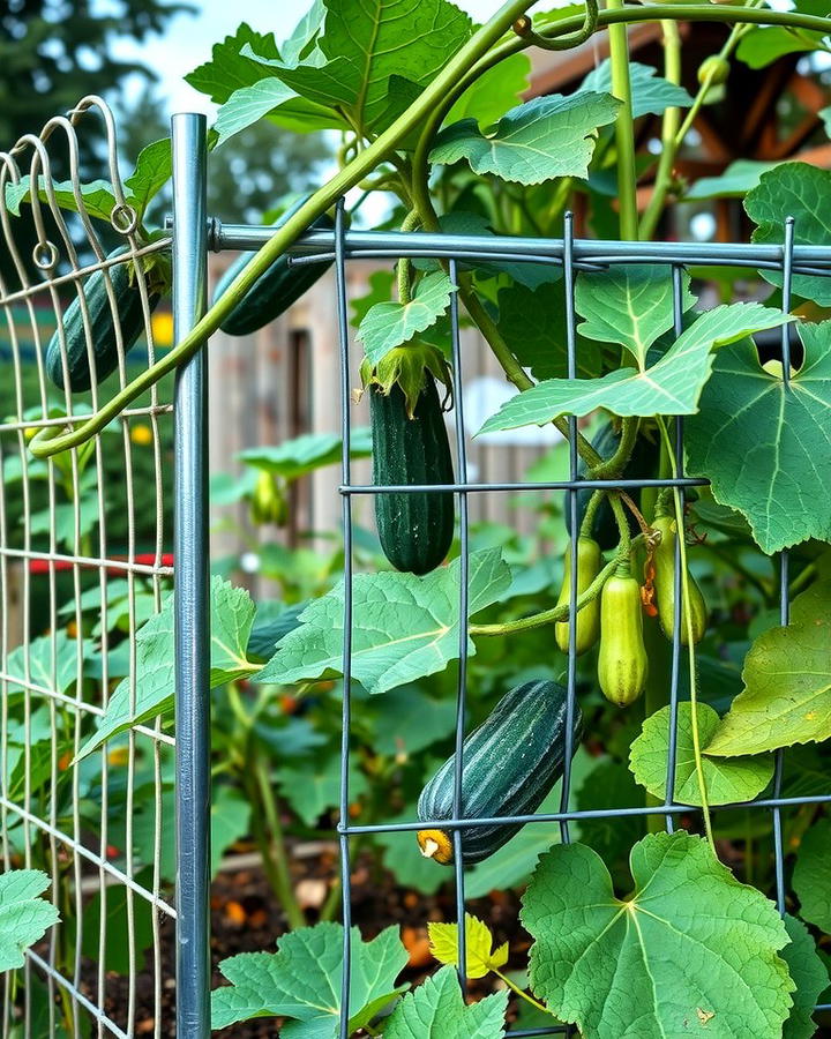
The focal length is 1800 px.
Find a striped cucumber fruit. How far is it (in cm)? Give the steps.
Pixel: (500, 771)
Edge pixels: (433, 857), (564, 690)
Span in pixels = sqrt((564 - 433)**2 + (857 - 690)**2) = 212 px
True span ~ 14.6 cm
Depth = focal length * true span / span in pixels = 1800 * 14.6 / 212 = 124.0 cm
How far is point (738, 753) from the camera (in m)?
1.225
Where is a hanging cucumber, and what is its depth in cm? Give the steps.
Pixel: (410, 455)
Edge pixels: (405, 344), (417, 573)
Span in pixels = sqrt((417 - 405)**2 + (573 - 344)**2) = 229 px
True span ~ 16.3 cm
Depth = focal length * true span / span in pixels = 1800 * 16.3 / 229 = 128.1 cm
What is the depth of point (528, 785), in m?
1.235
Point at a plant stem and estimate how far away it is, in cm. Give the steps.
Pixel: (690, 643)
Edge pixels: (659, 415), (715, 854)
Span in pixels = sqrt((715 - 659)**2 + (854 - 415)**2) = 443 px
True span ~ 30.6 cm
Depth = focal length * true span / span in pixels = 1800 * 30.6 / 443 = 124.3 cm
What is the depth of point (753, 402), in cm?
121.4
